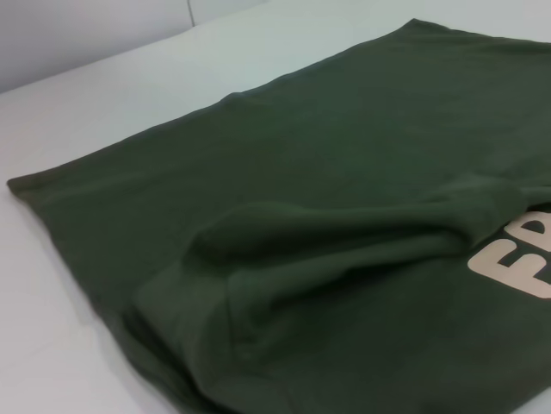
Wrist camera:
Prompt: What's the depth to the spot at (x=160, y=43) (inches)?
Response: approx. 32 inches

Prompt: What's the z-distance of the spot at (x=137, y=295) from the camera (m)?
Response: approx. 0.31 meters

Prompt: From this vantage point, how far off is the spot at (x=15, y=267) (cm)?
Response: approx. 37 centimeters

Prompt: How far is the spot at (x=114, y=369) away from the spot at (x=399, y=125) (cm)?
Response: approx. 30 centimeters

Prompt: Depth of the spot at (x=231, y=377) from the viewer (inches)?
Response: approx. 10 inches

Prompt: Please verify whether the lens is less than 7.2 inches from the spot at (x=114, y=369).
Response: nope

